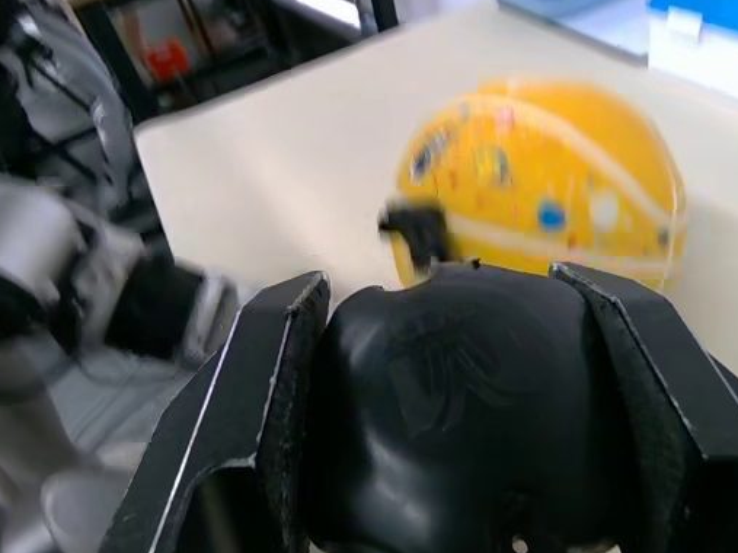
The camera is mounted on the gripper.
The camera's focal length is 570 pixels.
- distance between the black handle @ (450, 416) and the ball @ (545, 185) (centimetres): 22.3
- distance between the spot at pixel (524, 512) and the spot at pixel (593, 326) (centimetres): 2.8
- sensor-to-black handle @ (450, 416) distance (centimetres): 6.7
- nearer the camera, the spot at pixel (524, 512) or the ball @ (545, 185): spot at pixel (524, 512)
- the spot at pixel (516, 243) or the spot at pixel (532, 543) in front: spot at pixel (532, 543)
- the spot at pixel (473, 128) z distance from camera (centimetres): 29.3
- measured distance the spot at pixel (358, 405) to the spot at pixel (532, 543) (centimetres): 2.5
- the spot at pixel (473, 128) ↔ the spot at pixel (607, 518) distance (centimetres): 25.2
